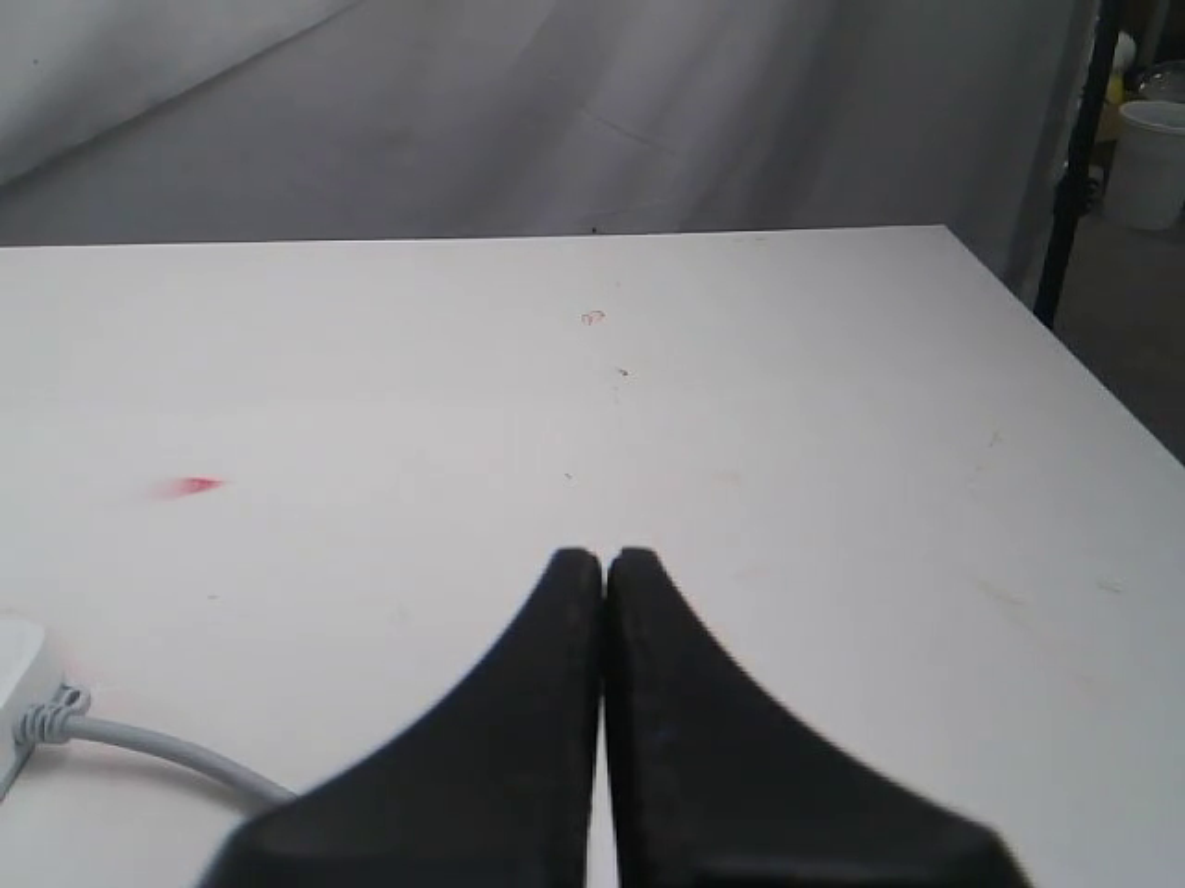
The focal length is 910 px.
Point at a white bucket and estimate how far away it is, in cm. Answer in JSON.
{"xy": [1152, 163], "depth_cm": 249.6}
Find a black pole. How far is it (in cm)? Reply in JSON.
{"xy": [1080, 169], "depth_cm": 91.0}
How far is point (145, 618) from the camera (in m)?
0.357
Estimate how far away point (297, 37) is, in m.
0.860
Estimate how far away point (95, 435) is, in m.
0.461
